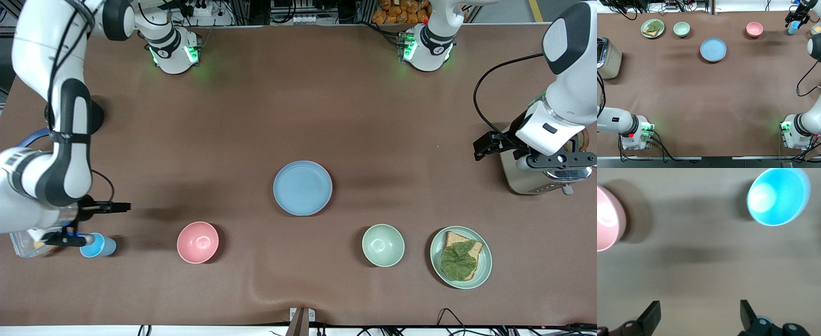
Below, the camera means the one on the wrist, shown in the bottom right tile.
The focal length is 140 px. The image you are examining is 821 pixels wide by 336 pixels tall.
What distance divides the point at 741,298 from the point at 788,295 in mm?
115

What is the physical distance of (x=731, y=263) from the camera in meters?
0.320

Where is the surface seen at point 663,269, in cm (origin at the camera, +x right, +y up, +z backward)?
(-11.9, -4.3, -34.6)

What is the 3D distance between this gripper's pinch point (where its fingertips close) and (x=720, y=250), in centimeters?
16.5

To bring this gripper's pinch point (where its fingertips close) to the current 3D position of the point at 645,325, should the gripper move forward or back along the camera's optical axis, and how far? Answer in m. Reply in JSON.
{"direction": "back", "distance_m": 0.049}

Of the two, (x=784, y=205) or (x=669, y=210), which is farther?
(x=669, y=210)

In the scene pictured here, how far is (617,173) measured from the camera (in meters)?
0.276

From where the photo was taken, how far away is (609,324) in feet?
1.444

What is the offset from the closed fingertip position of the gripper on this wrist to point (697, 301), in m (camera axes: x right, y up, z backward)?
(-0.024, -0.073, -0.205)

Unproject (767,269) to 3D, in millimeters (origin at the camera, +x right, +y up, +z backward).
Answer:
(135, -40, -316)

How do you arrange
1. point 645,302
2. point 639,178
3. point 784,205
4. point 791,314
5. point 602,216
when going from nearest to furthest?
point 784,205
point 639,178
point 602,216
point 791,314
point 645,302

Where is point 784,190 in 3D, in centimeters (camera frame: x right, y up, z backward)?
(12.2, 10.2, -22.1)

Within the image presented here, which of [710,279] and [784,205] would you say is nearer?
[784,205]

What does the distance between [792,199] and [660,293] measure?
0.366 metres

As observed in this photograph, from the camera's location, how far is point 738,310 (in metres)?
0.365

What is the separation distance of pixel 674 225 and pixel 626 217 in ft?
0.374

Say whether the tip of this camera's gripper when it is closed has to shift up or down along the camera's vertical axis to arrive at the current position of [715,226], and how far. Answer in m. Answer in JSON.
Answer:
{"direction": "up", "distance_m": 0.117}

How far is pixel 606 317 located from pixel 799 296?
568 mm

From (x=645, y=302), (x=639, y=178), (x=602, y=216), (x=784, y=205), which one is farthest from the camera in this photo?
(x=645, y=302)

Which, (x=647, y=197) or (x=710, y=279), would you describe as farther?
(x=710, y=279)

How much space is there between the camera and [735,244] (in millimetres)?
303

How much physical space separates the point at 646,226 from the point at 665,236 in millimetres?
48

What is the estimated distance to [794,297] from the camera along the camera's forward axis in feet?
1.098

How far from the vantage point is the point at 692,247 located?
317 millimetres

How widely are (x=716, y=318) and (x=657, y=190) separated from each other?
13.93 inches

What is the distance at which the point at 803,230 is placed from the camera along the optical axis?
27.7 cm

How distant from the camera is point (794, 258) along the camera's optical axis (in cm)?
30.0
